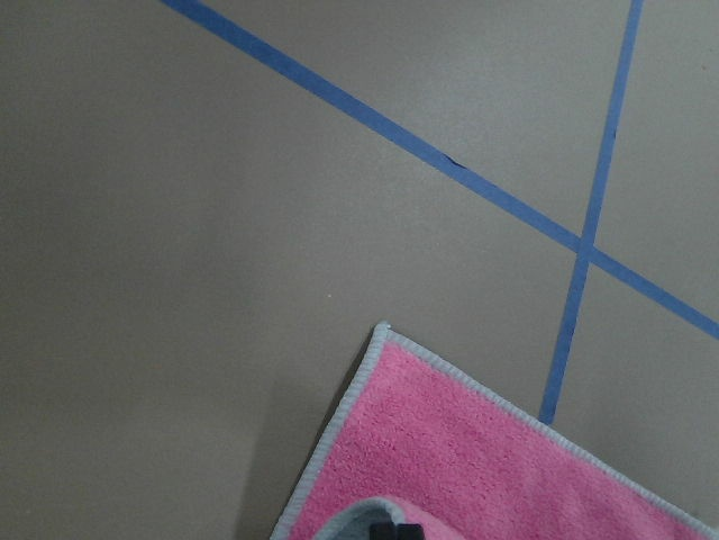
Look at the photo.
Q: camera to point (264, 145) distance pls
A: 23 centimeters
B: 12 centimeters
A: A
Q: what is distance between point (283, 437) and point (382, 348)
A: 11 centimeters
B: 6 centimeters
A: B
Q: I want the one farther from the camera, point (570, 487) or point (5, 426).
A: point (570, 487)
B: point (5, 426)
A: A
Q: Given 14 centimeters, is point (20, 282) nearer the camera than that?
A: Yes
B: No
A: B
